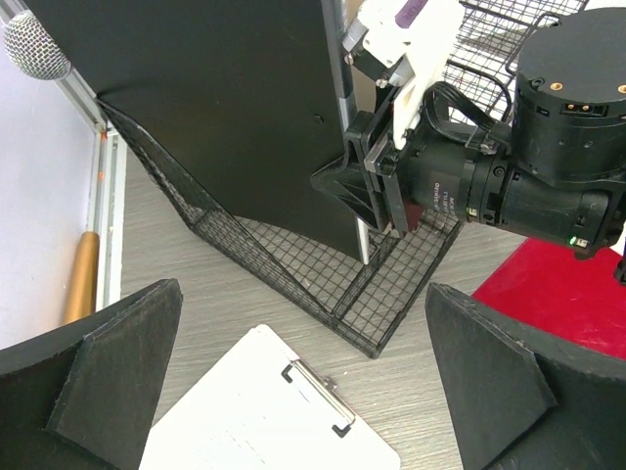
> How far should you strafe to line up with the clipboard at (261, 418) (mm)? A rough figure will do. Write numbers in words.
left forty-eight millimetres
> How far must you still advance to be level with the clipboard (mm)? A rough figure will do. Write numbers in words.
sixty-two millimetres
